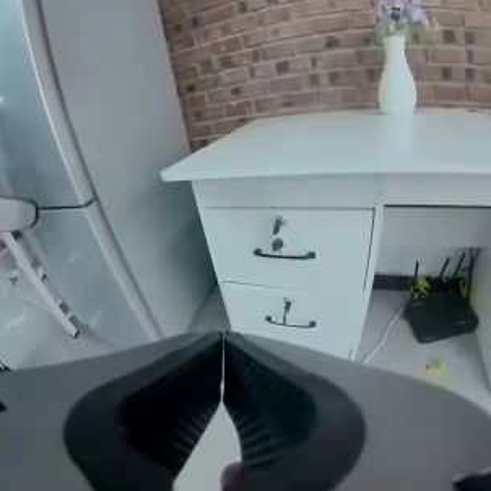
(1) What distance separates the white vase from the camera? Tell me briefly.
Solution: The white vase appears at a camera distance of 21.0 inches.
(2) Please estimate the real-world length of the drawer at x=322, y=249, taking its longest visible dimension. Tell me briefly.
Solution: At full length, the drawer at x=322, y=249 measures close to 12.0 inches.
